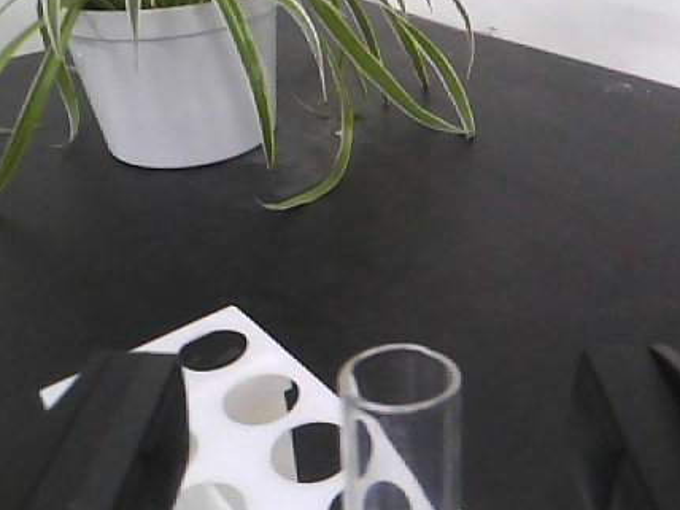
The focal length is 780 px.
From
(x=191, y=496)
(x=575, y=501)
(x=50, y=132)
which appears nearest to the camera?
(x=191, y=496)

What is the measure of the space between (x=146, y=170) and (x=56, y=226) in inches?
3.66

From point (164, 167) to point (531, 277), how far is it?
312 mm

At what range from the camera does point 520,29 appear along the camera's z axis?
2.739 feet

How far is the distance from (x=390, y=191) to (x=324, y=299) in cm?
13.6

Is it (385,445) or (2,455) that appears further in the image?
(2,455)

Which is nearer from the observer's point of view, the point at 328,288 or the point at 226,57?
the point at 328,288

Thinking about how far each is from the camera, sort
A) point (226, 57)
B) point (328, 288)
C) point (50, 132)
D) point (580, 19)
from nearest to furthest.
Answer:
point (328, 288), point (226, 57), point (50, 132), point (580, 19)

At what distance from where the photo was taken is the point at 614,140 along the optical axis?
1.998ft

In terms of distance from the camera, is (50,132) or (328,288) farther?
(50,132)

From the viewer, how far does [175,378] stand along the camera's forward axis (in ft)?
0.364

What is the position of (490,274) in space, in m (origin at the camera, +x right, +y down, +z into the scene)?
(0.090, 0.012, 0.465)

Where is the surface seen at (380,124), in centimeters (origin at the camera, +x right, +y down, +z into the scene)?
(3.5, -11.3, 67.4)

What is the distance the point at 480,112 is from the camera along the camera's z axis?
68.2 centimetres

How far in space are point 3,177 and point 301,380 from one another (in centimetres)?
39.4

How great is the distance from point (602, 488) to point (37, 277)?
18.11 inches

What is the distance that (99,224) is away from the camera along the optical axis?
1.818 feet

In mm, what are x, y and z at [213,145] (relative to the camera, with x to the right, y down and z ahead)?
(-100, -87, 621)

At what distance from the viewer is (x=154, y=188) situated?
0.596m

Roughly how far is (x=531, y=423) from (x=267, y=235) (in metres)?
0.229

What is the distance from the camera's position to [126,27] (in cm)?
54.0

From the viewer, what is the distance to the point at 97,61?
1.876 ft

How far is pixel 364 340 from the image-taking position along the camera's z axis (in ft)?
1.386
